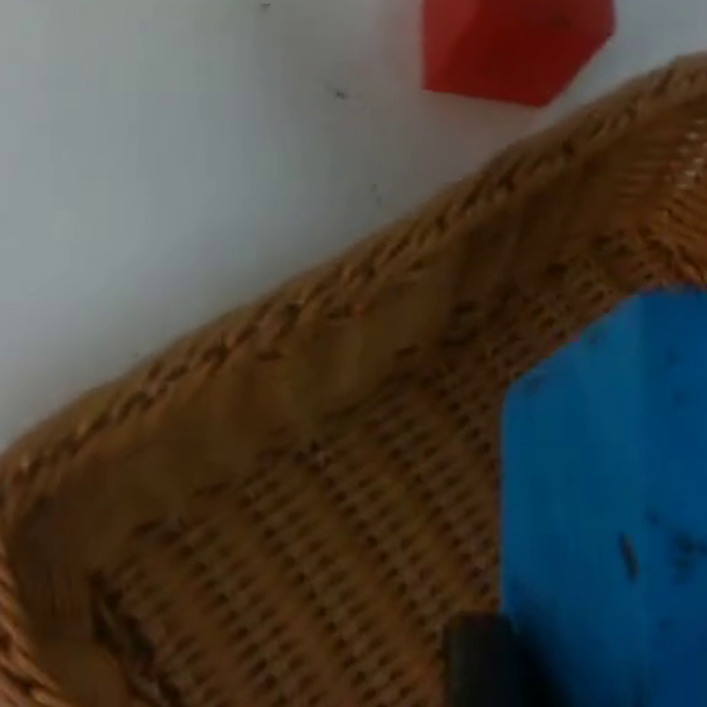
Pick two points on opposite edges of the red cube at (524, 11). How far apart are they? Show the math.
True size ~ 6.9 cm
Endpoints: (422, 11), (614, 11)
Size in the image = 614 - 422 = 192 px
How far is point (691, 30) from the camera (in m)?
0.437
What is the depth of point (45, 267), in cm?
34.8
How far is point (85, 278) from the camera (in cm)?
35.0
